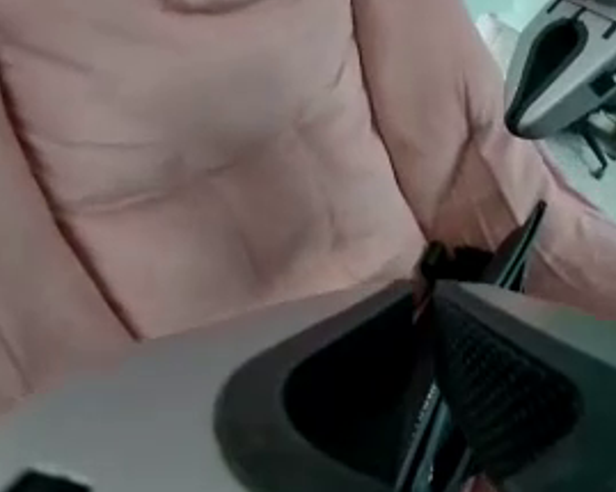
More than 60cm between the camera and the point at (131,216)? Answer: No.
